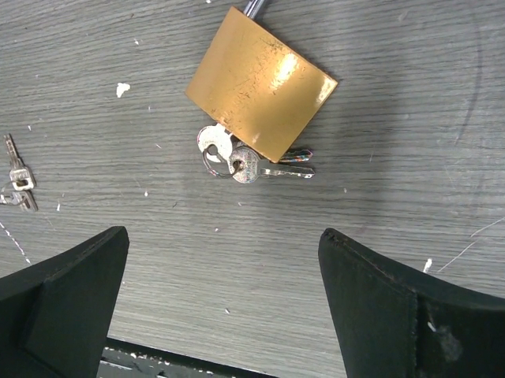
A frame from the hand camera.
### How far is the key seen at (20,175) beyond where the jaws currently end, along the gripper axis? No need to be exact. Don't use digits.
nine centimetres

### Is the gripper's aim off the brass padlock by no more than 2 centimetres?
no

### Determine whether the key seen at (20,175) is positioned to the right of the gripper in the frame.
no

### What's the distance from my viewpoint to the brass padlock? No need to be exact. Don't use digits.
fifteen centimetres

